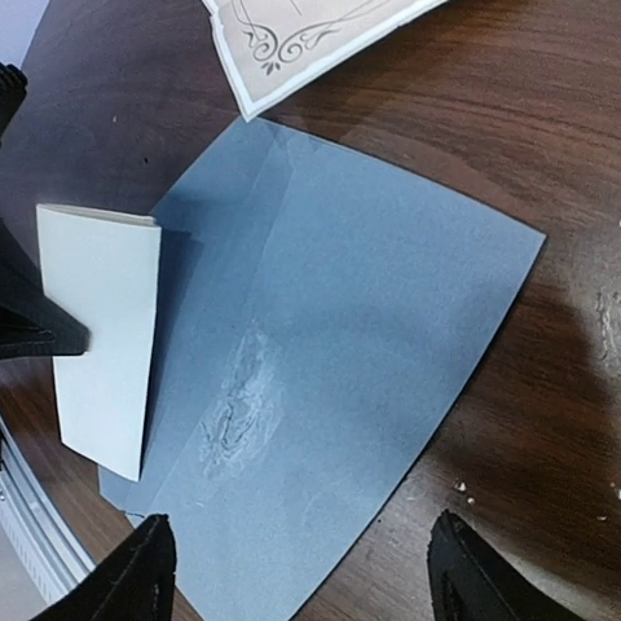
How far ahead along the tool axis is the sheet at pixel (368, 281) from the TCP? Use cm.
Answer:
About 7.1 cm.
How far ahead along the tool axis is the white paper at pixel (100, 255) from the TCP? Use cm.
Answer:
About 9.4 cm.
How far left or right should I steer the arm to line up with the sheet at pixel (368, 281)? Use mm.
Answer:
Approximately 22 mm to the right.
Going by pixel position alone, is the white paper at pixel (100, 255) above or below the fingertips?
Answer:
The white paper at pixel (100, 255) appears above the fingertips in the photo.
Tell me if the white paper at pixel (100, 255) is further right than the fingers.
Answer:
no
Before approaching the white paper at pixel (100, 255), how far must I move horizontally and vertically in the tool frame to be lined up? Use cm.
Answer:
You'd move 7.9 cm to the left and 4.1 cm up.
